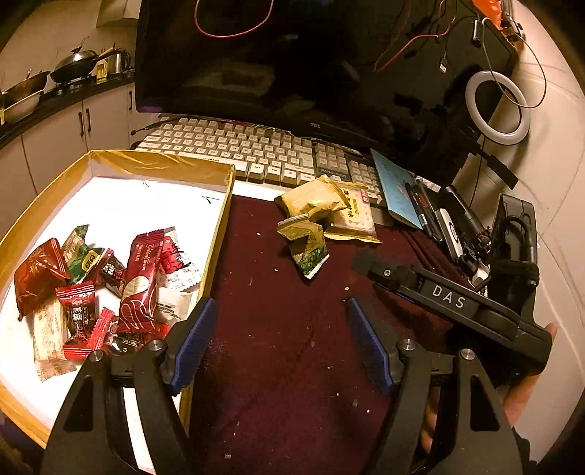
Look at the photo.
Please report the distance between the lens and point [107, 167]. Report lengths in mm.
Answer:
Looks like 236 millimeters.
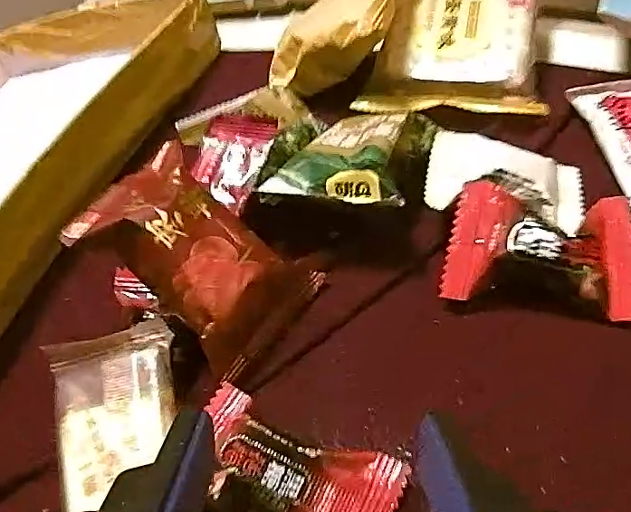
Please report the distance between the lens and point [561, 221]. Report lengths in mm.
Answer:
Looks like 170 millimeters.
